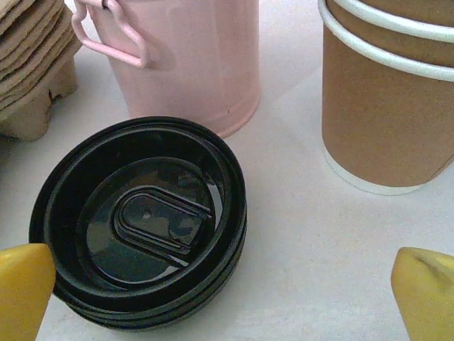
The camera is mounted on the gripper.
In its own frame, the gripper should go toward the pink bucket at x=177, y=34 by 2.0 cm left and 4.5 cm up.
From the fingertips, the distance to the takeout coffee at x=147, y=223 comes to 6.8 cm.
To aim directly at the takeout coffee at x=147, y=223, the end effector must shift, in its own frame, down.
